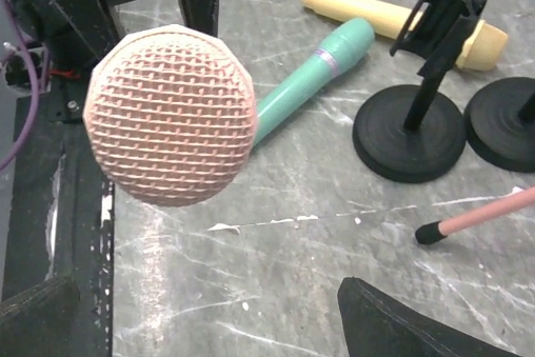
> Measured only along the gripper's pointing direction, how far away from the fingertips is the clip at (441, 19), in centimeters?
roughly 23.7 centimeters
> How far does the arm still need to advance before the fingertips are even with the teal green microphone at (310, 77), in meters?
roughly 0.366 meters
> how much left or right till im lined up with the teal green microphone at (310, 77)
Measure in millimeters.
100 millimeters right
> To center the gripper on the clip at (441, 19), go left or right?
right
